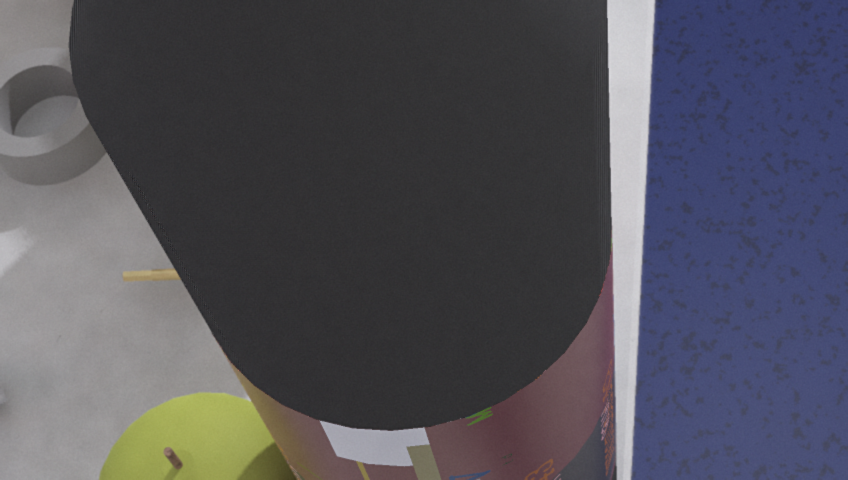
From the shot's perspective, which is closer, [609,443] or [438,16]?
[438,16]

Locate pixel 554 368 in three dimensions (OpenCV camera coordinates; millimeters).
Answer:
(26, 25, 273)

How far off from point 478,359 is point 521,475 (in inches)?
2.51

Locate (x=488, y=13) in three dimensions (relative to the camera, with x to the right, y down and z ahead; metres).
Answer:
(0.009, -0.032, 0.194)

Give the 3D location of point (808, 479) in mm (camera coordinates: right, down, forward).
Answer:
(324, 202, 1168)

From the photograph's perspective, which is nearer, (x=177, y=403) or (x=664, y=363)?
(x=177, y=403)

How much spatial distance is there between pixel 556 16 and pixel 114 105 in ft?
0.221

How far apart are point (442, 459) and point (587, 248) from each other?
0.192 feet

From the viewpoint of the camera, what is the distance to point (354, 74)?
0.190 m

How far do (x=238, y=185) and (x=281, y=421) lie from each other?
98mm

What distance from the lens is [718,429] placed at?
3.937ft

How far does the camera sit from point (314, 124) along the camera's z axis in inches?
7.60

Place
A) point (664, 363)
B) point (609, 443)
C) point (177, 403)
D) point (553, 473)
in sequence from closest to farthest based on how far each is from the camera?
point (553, 473)
point (609, 443)
point (177, 403)
point (664, 363)

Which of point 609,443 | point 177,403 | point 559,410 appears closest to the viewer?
point 559,410

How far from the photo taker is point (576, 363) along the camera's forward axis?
0.927ft

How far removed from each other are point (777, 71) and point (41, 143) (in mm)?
1025

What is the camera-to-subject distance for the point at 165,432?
384 mm

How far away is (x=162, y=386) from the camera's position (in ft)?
1.491

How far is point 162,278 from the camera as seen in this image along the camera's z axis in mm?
463

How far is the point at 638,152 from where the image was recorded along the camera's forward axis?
1.564 feet

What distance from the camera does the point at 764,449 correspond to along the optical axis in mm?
1186

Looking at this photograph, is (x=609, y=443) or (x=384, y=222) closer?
(x=384, y=222)

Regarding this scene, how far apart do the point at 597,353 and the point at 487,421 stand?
35 millimetres
